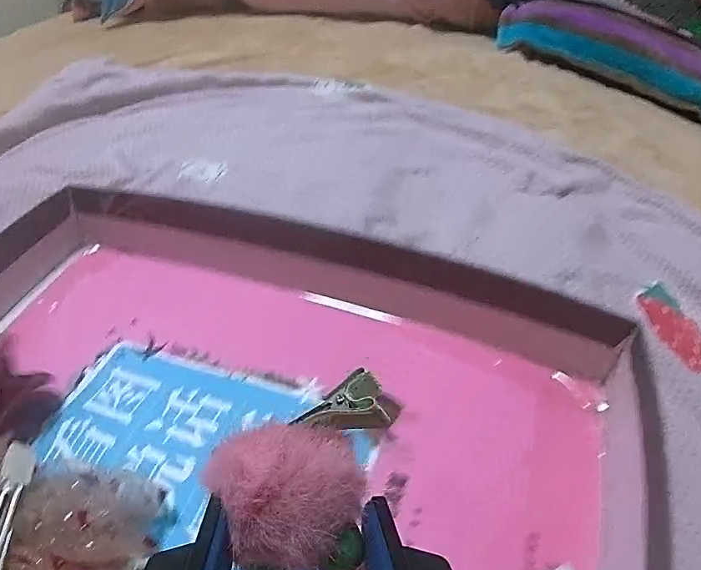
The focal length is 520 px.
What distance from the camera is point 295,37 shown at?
0.812 metres

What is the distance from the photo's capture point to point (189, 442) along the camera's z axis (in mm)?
171

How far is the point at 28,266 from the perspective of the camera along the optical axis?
9.27 inches

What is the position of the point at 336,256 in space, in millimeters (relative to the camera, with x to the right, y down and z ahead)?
(-6, -13, 235)

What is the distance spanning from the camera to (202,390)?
7.56 inches

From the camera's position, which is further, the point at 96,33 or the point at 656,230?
the point at 96,33

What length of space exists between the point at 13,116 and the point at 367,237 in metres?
0.397

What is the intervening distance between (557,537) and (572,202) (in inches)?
10.67

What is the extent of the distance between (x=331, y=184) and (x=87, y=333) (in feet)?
0.578

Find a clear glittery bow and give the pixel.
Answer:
[36,555]

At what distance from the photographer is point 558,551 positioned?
5.99 inches

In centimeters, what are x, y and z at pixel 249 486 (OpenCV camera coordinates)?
(-2.2, 4.5, 10.6)

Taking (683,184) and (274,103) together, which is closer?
(274,103)

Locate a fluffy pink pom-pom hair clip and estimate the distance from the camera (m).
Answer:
[282,496], 0.106 m

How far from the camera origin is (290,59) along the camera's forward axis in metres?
0.663

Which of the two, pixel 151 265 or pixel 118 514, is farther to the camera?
pixel 151 265

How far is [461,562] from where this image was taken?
14.7 centimetres

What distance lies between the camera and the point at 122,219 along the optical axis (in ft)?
0.841

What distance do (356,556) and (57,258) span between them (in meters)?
0.236
